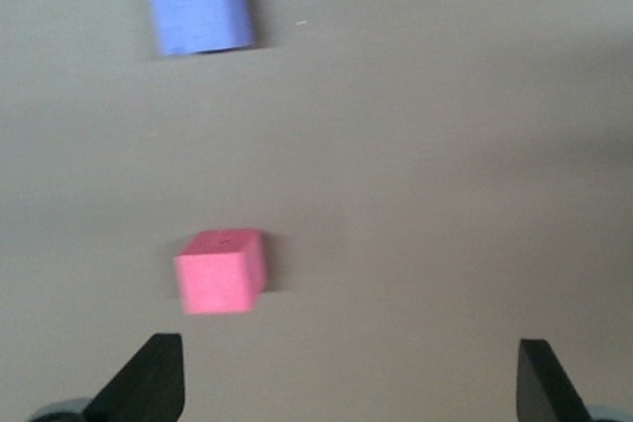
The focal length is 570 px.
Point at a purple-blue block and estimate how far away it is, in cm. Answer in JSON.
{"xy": [201, 13], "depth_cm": 46.1}
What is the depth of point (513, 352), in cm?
58.8
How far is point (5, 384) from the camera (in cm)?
61.4
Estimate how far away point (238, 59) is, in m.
0.53
